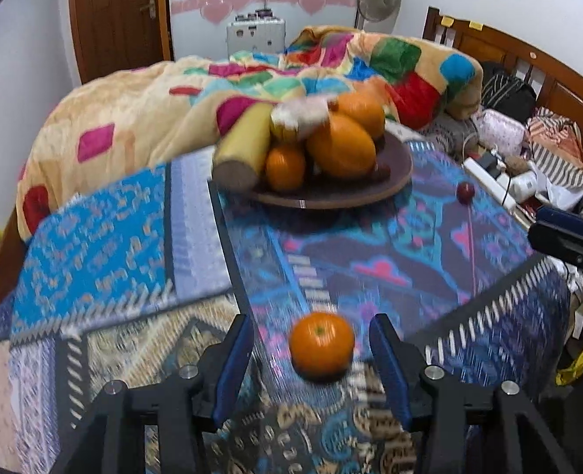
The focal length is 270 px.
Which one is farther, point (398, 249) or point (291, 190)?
point (291, 190)

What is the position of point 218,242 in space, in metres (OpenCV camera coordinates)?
(-0.055, 0.004, 0.198)

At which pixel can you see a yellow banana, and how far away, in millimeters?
[244, 145], 187 millimeters

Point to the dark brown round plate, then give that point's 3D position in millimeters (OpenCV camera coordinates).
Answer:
(395,180), at (90, -51, 220)

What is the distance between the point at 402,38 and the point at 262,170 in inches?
27.96

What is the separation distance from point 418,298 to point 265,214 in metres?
0.132

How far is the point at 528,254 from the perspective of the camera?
180 millimetres

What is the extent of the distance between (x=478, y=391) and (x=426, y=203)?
0.646 ft

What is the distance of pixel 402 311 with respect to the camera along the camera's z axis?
152 millimetres

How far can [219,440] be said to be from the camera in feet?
0.342

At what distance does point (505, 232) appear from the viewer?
0.200 metres

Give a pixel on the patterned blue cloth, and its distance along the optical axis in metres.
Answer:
[399, 250], 0.187 metres

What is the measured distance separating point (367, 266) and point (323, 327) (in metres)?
0.070

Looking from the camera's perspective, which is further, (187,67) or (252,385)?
(187,67)

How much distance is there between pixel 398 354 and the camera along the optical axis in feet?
0.262

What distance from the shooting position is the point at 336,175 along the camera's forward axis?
21.5 cm

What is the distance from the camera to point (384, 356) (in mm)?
86

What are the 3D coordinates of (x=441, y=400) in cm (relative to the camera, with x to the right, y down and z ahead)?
(4.1, 4.5, 5.5)

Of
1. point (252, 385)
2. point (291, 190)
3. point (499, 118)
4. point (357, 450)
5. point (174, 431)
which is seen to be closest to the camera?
point (174, 431)

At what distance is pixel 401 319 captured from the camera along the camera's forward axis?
0.149 meters
